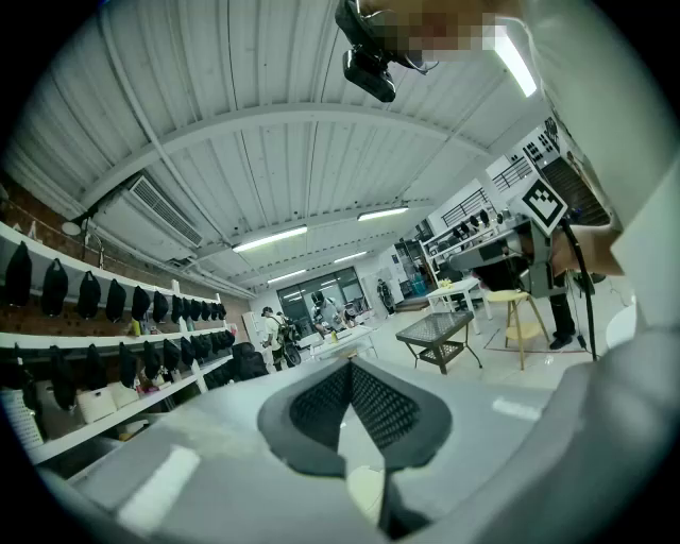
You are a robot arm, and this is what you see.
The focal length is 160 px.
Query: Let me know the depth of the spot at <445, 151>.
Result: 203.0 centimeters
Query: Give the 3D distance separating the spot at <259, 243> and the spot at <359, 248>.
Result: 335.0 centimeters
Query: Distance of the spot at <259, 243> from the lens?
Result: 227.4 centimeters
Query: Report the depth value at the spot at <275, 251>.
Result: 362.3 centimeters
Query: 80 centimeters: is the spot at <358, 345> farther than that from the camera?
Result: Yes
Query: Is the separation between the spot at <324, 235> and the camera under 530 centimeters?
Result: Yes
